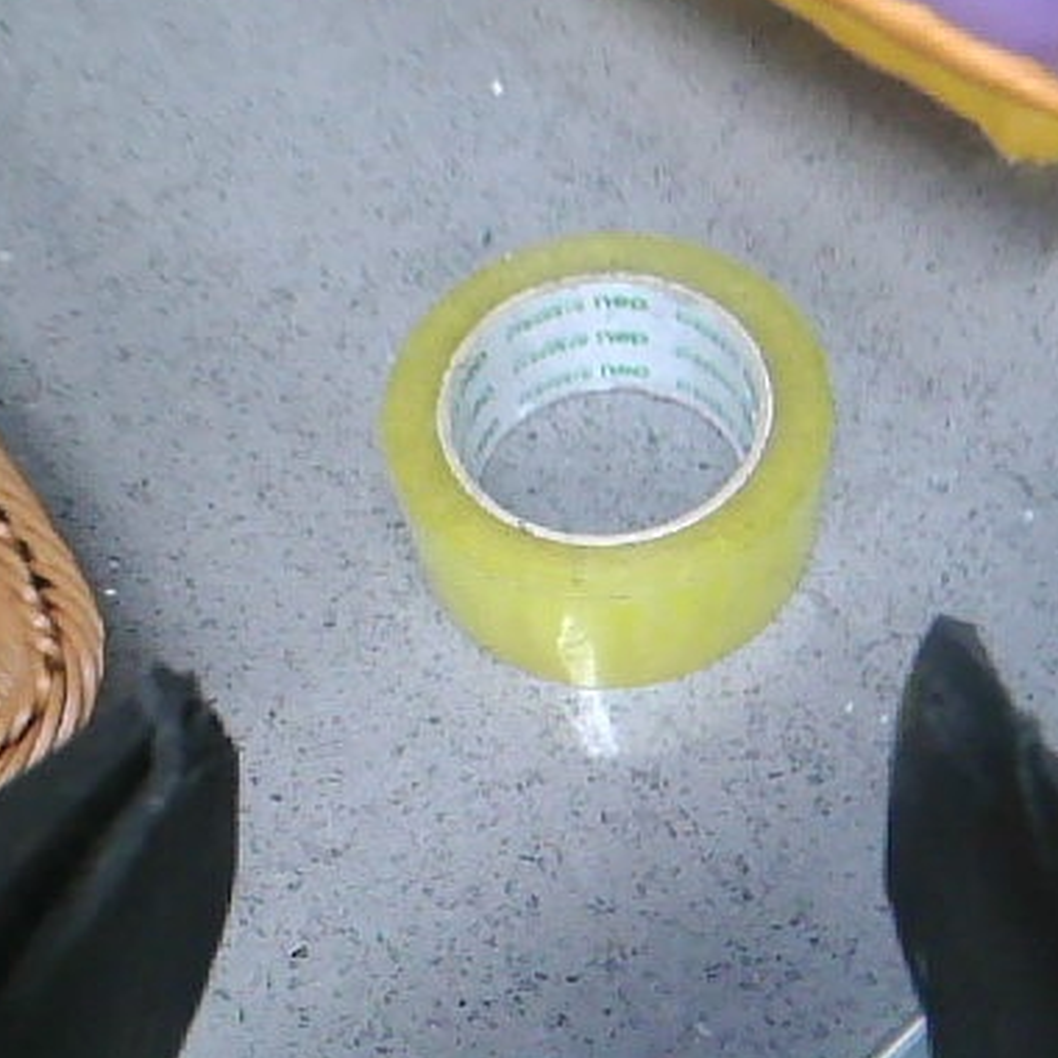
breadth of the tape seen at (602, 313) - 0.10 m
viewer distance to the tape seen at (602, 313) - 0.37 m
